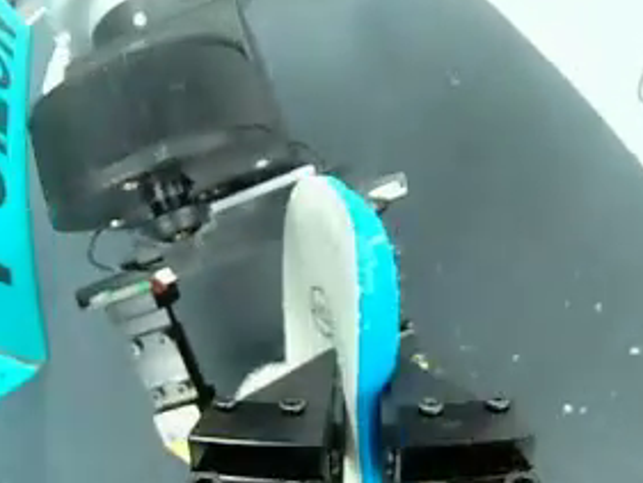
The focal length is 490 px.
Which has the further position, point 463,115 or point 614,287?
point 463,115

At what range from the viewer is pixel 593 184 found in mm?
221

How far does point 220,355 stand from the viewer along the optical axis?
0.806 feet

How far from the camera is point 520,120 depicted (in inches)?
9.62

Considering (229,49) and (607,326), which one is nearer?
(229,49)

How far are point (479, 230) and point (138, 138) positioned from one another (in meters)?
0.17

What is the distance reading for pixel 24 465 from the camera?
0.26m

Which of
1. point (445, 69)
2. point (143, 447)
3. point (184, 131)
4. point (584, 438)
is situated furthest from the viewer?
point (445, 69)

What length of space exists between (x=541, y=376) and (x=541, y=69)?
175 millimetres

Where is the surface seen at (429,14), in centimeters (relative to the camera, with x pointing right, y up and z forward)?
(7.0, 14.8, 28.8)

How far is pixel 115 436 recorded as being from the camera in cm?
24.6

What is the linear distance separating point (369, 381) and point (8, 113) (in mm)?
405

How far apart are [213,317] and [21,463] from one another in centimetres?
18.4

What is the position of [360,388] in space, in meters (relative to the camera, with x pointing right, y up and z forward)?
(0.008, -0.031, 0.098)

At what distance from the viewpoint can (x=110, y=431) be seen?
248 mm

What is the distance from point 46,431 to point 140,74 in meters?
0.26

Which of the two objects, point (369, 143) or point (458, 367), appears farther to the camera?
point (369, 143)

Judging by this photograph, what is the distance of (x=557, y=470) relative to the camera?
0.594 ft

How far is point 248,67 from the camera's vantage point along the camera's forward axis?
11.8cm

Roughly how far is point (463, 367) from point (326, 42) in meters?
0.22

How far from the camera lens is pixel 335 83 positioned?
28.7 cm

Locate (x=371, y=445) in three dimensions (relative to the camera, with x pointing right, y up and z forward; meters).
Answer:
(0.010, -0.044, 0.098)

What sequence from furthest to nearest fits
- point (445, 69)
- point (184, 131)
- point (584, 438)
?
point (445, 69) → point (584, 438) → point (184, 131)
